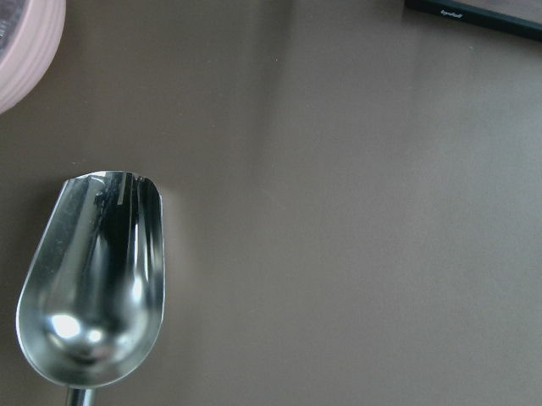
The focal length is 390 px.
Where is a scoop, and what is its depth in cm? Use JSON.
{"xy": [92, 280], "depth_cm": 27.0}
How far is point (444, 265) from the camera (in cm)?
30.5
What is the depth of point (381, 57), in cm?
29.6
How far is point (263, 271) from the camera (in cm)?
30.3
